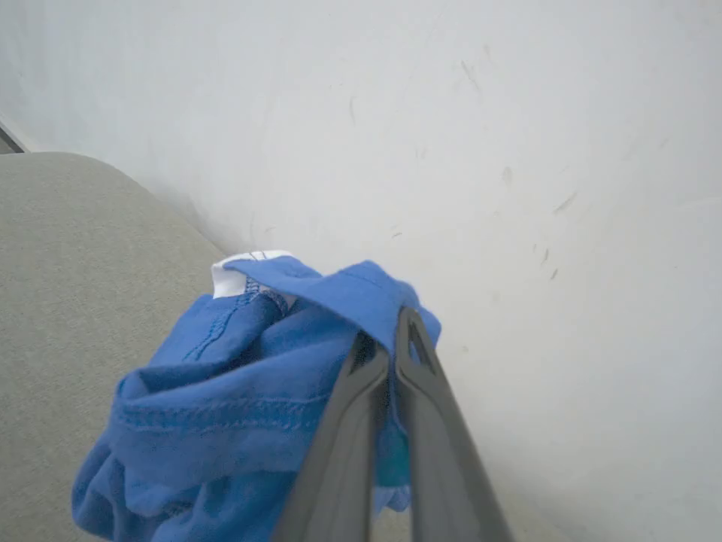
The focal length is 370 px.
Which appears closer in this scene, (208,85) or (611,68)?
(611,68)

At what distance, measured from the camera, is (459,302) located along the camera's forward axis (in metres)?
0.449

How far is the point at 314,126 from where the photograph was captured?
1.575 ft

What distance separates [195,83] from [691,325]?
2.300 ft

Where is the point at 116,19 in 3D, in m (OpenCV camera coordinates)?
(-0.408, -0.419, 0.635)

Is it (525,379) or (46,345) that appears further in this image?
(525,379)

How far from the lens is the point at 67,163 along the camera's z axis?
54.4 cm

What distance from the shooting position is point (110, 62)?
27.06 inches

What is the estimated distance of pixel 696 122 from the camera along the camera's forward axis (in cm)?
26.5

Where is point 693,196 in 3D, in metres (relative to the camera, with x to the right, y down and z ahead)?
(0.277, -0.062, 0.281)

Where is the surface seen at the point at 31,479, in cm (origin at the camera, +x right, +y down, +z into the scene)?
(-21.3, 13.5, 24.8)

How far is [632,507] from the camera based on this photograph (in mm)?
410

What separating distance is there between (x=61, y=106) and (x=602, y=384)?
1153mm

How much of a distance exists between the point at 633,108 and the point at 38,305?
1.777ft

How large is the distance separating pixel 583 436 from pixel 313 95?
525 millimetres

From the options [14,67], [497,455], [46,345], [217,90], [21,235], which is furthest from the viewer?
[14,67]

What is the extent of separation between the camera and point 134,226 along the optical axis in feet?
1.577

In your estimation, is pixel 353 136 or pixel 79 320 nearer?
pixel 79 320

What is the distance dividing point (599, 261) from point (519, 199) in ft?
0.319

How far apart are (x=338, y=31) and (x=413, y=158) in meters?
0.163

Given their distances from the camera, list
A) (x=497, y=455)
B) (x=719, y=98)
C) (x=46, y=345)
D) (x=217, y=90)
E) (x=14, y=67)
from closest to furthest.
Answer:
1. (x=719, y=98)
2. (x=46, y=345)
3. (x=497, y=455)
4. (x=217, y=90)
5. (x=14, y=67)

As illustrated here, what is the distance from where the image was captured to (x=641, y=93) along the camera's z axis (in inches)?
11.01

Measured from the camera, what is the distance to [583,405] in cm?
40.2
